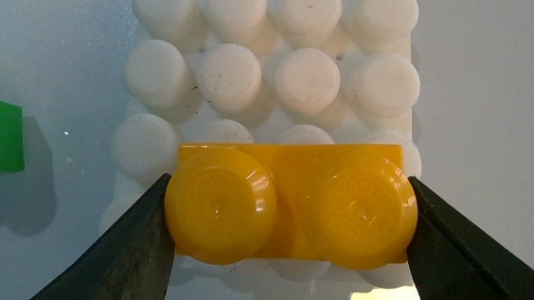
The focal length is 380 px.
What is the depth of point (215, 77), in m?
0.147
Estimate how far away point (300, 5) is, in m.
0.151
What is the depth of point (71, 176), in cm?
17.2
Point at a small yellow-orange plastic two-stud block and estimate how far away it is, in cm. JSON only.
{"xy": [336, 203], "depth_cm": 8.0}
